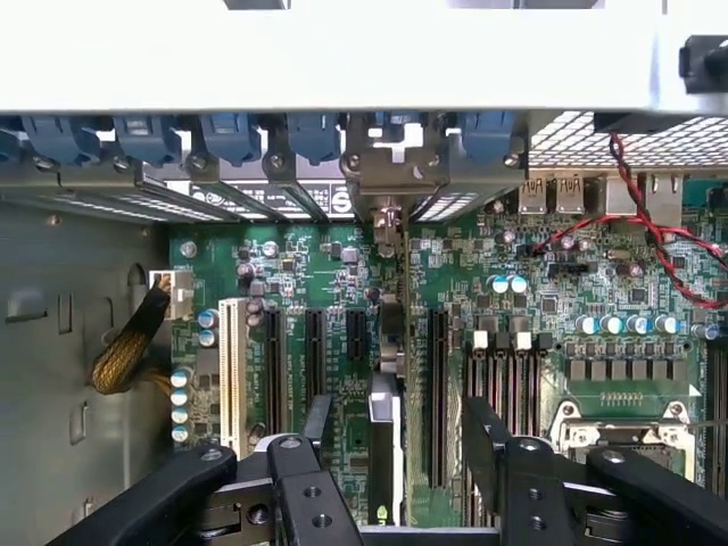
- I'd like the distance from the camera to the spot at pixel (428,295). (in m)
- 0.226 meters
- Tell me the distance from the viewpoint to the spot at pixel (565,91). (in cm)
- 7.5 centimeters
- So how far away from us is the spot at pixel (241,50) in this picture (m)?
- 0.075 meters
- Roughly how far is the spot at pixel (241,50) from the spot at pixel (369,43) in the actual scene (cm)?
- 2.1 centimeters
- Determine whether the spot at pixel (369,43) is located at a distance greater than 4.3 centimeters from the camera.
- Yes
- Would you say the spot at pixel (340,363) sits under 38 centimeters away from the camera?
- Yes
